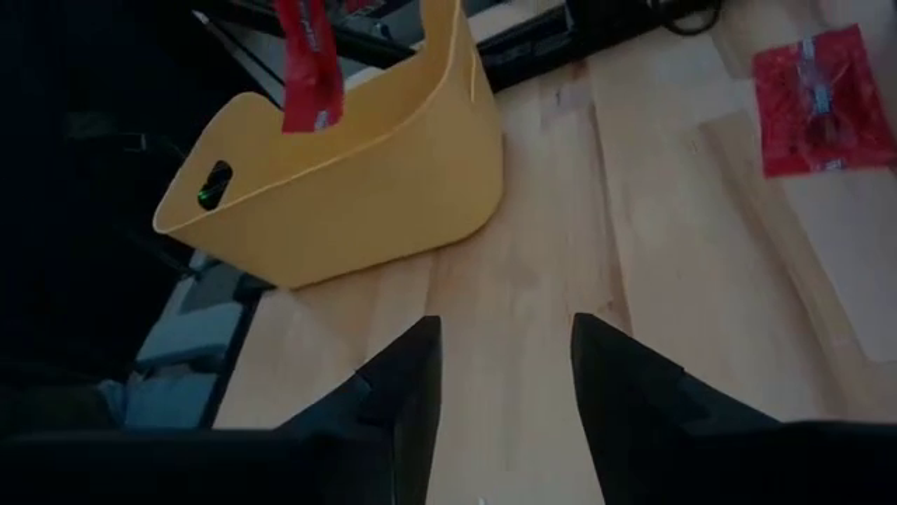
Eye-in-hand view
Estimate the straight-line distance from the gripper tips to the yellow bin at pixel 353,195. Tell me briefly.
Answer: Something like 20.8 centimeters.
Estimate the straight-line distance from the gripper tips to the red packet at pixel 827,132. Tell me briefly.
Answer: Something like 26.4 centimeters.
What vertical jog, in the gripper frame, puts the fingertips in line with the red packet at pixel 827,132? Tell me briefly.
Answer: Go 3.1 centimeters up.
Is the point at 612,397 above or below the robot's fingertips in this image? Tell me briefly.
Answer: In the image, the point at 612,397 is below the robot's fingertips.
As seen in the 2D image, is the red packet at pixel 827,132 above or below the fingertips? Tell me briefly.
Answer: The red packet at pixel 827,132 appears above the fingertips in the 2D image.
